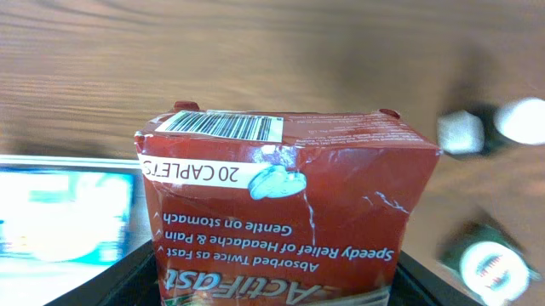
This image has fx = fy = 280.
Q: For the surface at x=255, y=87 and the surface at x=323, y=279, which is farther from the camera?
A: Between the surface at x=323, y=279 and the surface at x=255, y=87, the one that lies farther from the camera is the surface at x=255, y=87.
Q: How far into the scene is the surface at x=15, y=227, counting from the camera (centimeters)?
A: The depth of the surface at x=15, y=227 is 30.1 cm.
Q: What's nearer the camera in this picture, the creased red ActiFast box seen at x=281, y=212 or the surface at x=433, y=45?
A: Of the two, the creased red ActiFast box seen at x=281, y=212 and the surface at x=433, y=45, the one nearest the camera is the creased red ActiFast box seen at x=281, y=212.
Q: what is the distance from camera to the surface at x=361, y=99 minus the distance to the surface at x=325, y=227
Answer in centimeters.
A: The range offset of the surface at x=361, y=99 beyond the surface at x=325, y=227 is 26.3 cm.
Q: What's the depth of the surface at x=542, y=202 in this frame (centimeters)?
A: Relative to the camera, the surface at x=542, y=202 sits at a depth of 30.7 cm.
